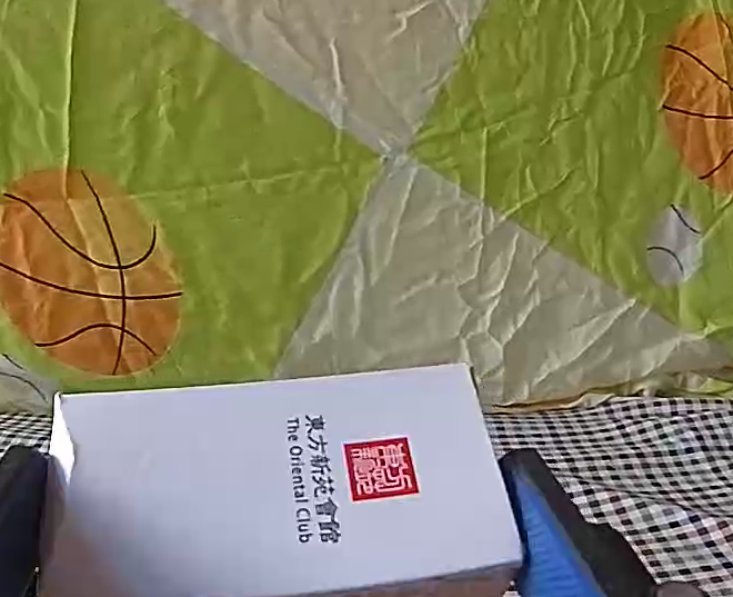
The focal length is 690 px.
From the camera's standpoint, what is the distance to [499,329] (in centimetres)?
53.1

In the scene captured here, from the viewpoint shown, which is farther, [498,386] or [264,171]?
[498,386]

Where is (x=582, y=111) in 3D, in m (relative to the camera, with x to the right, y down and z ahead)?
(0.177, -0.146, 0.516)

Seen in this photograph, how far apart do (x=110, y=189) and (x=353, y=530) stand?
0.428 meters

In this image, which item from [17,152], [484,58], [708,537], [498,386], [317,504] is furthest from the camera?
[498,386]

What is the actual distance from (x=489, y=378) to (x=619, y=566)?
1.501 feet

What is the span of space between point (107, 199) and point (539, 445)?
1.195ft

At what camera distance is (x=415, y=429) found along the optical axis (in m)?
0.114

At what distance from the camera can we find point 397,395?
0.118 meters

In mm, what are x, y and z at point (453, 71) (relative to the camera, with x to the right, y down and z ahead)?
(69, -170, 497)

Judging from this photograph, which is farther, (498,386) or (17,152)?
(498,386)

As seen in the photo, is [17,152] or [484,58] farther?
[484,58]

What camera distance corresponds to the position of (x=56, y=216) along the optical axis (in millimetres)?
466

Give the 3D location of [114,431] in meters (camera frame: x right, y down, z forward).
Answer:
(-0.041, 0.023, 0.107)

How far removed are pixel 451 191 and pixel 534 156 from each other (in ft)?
0.244

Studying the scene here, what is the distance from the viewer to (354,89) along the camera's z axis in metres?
0.487

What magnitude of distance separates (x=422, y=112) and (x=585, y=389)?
26.1cm

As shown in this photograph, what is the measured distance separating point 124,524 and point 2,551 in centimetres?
2.0

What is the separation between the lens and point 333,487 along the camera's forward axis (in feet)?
0.345

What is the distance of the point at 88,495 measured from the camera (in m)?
0.099

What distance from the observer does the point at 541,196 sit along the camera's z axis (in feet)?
1.707

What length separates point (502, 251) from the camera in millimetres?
522

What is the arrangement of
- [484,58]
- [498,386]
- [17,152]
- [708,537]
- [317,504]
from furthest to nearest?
[498,386]
[484,58]
[17,152]
[708,537]
[317,504]
